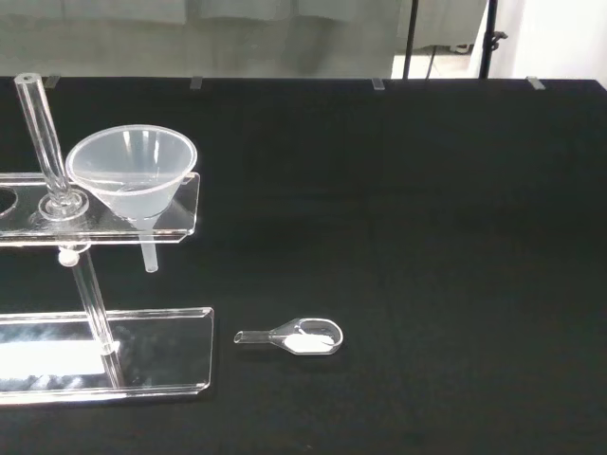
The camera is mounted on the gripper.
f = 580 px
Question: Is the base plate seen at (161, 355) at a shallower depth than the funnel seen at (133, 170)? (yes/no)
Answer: no

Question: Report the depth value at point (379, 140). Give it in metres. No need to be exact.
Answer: approximately 0.87 metres

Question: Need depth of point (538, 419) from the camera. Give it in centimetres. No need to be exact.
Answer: approximately 53 centimetres

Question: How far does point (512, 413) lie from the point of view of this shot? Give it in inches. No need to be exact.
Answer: approximately 21 inches

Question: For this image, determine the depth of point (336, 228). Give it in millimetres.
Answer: approximately 714 millimetres

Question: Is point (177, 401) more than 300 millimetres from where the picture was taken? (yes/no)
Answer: yes

